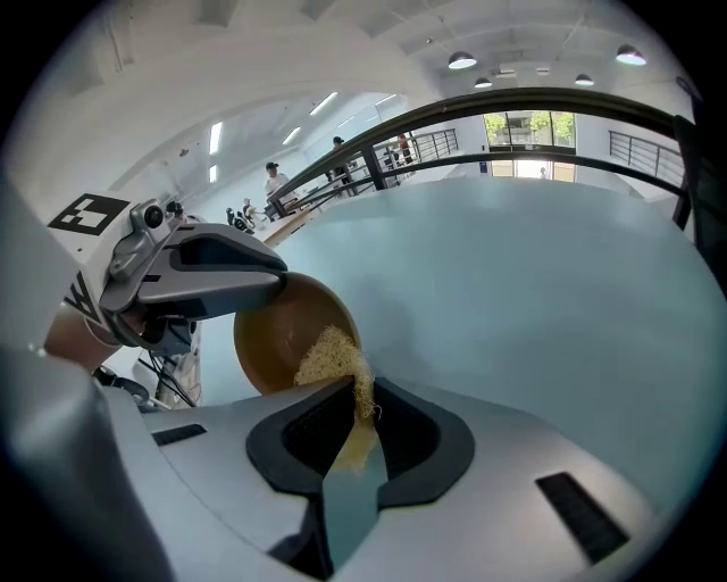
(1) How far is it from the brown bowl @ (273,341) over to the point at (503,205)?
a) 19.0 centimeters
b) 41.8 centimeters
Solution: b
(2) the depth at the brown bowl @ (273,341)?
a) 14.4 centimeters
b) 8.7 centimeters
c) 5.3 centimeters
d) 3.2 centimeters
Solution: a
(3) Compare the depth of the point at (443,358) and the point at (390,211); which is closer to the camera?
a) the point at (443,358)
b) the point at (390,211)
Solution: a
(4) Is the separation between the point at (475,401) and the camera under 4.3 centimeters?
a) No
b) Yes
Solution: a
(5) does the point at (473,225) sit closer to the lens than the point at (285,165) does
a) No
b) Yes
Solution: b
